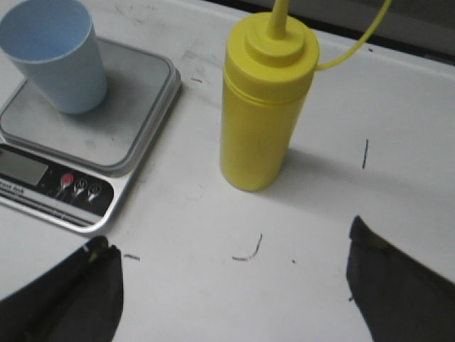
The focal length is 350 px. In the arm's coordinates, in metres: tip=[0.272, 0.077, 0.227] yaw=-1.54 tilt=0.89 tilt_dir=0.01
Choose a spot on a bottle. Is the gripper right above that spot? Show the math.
Bottle: pixel (272, 50)
Spot straight below the gripper: (228, 328)
Error right in the picture ≈ 0.027 m
Error up in the picture ≈ 0.135 m
Picture right, in the arm's axes = (cos(yaw), sin(yaw)) = (cos(-1.54), sin(-1.54)) = (0.031, -1.000)
Picture up, in the arm's axes = (-sin(yaw), cos(yaw)) = (1.000, 0.031)
Move = error right × picture right + error up × picture up = 0.027 × (0.031, -1.000) + 0.135 × (1.000, 0.031) = (0.136, -0.023) m
Target = tip + move = (0.272, 0.077) + (0.136, -0.023) = (0.408, 0.054) m
Distance to move = √(0.136² + (-0.023)²) = 0.138 m
Lined up (within 0.02 m)? 0.138 ≥ 0.02, so no
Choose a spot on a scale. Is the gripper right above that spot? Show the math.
Scale: pixel (68, 167)
Spot straight below the gripper: (228, 328)
Error right in the picture ≈ -0.151 m
Error up in the picture ≈ 0.139 m
Picture right, in the arm's axes = (cos(yaw), sin(yaw)) = (cos(-1.54), sin(-1.54)) = (0.031, -1.000)
Picture up, in the arm's axes = (-sin(yaw), cos(yaw)) = (1.000, 0.031)
Move = error right × picture right + error up × picture up = -0.151 × (0.031, -1.000) + 0.139 × (1.000, 0.031) = (0.134, 0.155) m
Target = tip + move = (0.272, 0.077) + (0.134, 0.155) = (0.406, 0.232) m
Distance to move = √(0.134² + 0.155²) = 0.205 m
Lined up (within 0.02 m)? 0.205 ≥ 0.02, so no
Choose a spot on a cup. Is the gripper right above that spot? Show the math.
Cup: pixel (47, 37)
Spot straight below the gripper: (228, 328)
Error right in the picture ≈ -0.159 m
Error up in the picture ≈ 0.229 m
Picture right, in the arm's axes = (cos(yaw), sin(yaw)) = (cos(-1.54), sin(-1.54)) = (0.031, -1.000)
Picture up, in the arm's axes = (-sin(yaw), cos(yaw)) = (1.000, 0.031)
Move = error right × picture right + error up × picture up = -0.159 × (0.031, -1.000) + 0.229 × (1.000, 0.031) = (0.224, 0.166) m
Target = tip + move = (0.272, 0.077) + (0.224, 0.166) = (0.496, 0.243) m
Distance to move = √(0.224² + 0.166²) = 0.279 m
Lined up (within 0.02 m)? 0.279 ≥ 0.02, so no
